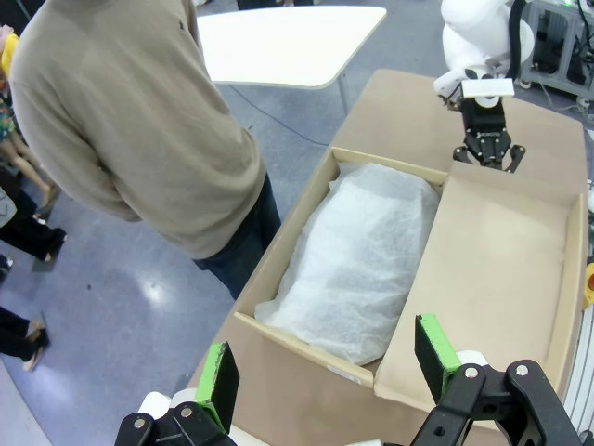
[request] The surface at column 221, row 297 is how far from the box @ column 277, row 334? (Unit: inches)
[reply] Roughly 53.3 inches.
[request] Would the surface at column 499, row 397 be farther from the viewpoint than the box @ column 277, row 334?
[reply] no
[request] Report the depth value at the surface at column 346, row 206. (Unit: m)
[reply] Somewhere near 0.505 meters.
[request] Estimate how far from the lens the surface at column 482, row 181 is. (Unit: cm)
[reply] It's about 47.3 centimeters away.
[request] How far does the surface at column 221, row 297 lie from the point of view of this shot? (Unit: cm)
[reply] About 170.4 centimeters.
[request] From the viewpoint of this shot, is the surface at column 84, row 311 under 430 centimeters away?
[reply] yes
